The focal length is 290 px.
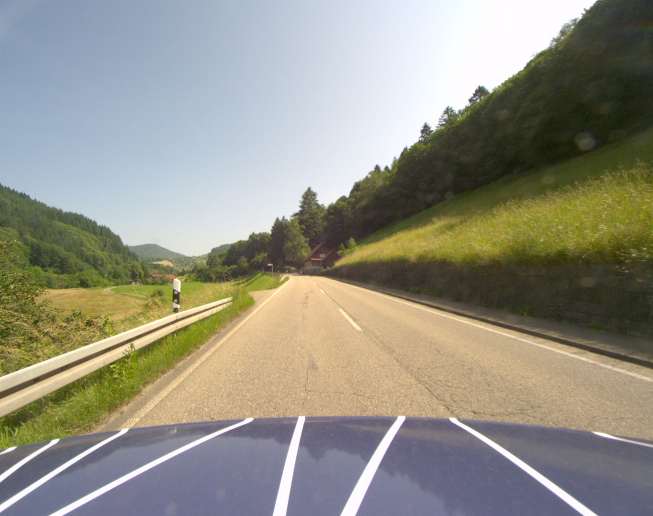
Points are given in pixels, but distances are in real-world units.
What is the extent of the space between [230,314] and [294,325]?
1.97m

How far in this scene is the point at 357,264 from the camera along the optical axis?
3838 centimetres

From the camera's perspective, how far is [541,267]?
29.9 ft

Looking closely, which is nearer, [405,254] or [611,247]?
[611,247]

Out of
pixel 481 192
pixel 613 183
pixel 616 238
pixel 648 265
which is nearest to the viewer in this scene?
pixel 648 265

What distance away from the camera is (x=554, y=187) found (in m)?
27.7

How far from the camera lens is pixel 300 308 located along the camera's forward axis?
12.4m

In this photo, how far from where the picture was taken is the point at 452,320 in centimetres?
984

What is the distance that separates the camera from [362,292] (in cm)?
2091

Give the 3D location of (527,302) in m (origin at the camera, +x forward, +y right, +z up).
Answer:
(9.43, 6.00, -1.38)

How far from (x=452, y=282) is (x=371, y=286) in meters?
12.2

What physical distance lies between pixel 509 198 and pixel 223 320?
31.5 metres

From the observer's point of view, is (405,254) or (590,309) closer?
(590,309)

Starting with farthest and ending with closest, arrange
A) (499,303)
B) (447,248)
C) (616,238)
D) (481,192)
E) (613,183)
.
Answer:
(481,192)
(613,183)
(447,248)
(499,303)
(616,238)

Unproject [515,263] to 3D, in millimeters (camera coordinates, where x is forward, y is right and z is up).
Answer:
(10288, 6156, -205)

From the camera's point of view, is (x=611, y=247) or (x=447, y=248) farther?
(x=447, y=248)

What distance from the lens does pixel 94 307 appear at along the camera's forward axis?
64939 millimetres

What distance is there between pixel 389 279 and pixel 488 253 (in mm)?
12051

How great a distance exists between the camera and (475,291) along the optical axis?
12.2 meters

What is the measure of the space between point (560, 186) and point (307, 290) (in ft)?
78.9

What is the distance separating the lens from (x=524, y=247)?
1026 centimetres

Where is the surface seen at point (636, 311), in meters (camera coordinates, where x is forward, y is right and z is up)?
(6.59, 6.32, -1.11)

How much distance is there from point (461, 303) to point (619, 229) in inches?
223
